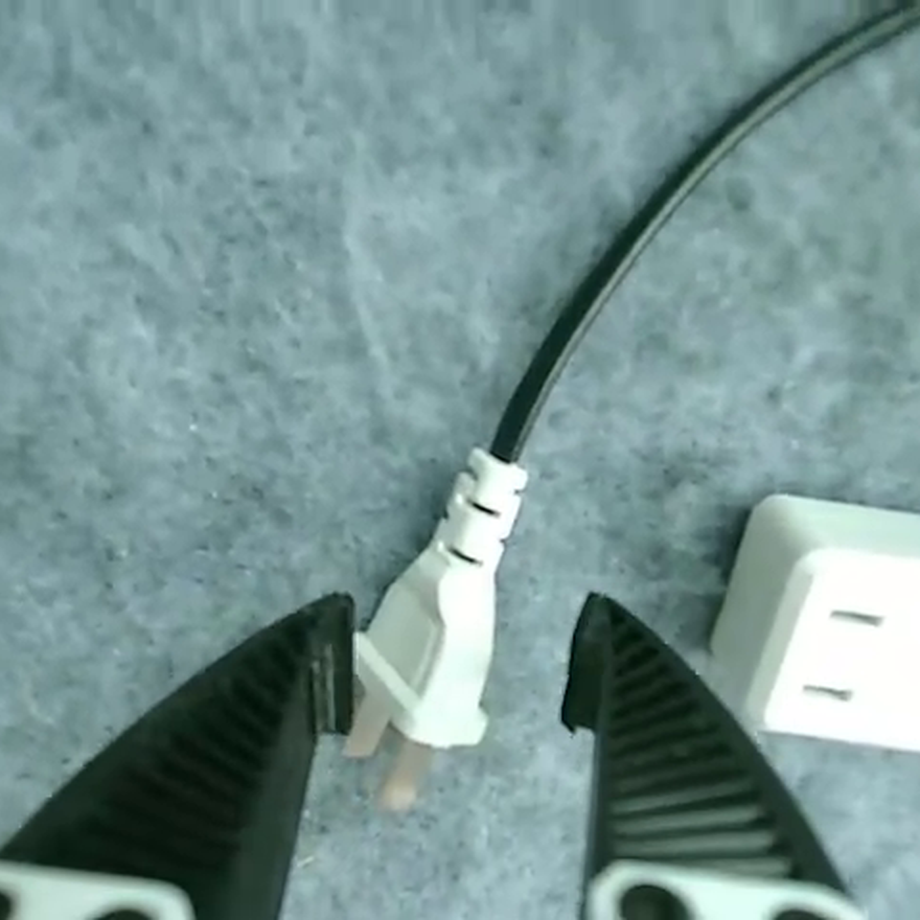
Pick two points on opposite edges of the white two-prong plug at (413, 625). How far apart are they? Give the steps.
Actual size ≈ 1.9 cm
Edges: (371, 618), (493, 638)
Apparent size = √((493 − 371)² + (638 − 618)²) = 124 px
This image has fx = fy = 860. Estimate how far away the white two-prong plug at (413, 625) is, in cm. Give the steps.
Distance from the camera = focal length × actual size / apparent size = 860 × 1.9 / 124 = 13.2 cm
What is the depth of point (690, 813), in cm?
8.5
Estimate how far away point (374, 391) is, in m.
0.123
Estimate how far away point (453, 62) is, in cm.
11.0
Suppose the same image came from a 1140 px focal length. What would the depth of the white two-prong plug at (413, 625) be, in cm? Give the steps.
Distance from the camera = focal length × actual size / apparent size = 1140 × 1.9 / 124 = 17.5 cm
